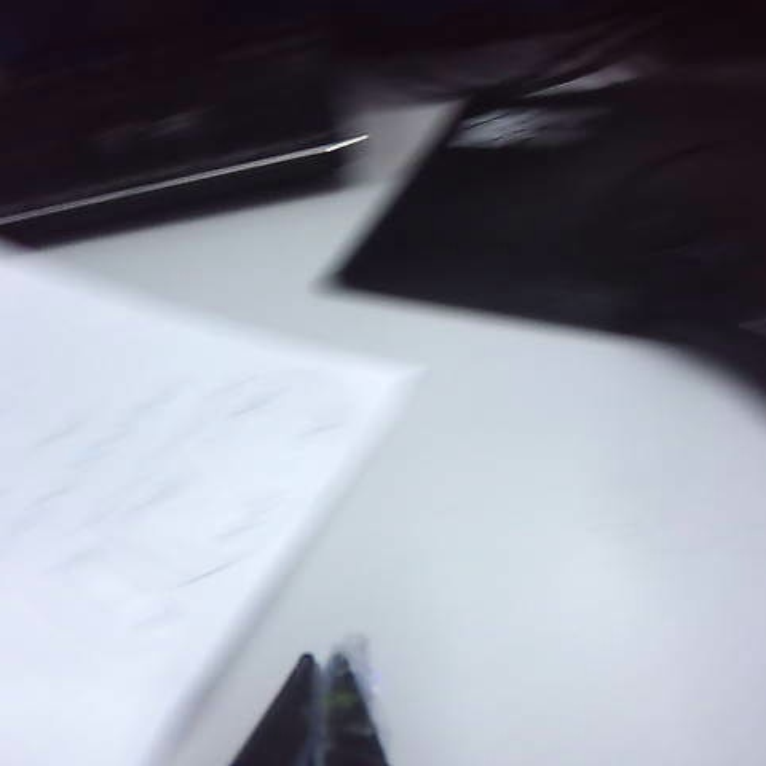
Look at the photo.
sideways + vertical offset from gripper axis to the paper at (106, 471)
left by 10.2 centimetres, down by 9.1 centimetres
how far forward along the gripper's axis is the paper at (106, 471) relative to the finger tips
15.2 centimetres
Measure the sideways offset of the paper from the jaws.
left by 10.2 centimetres
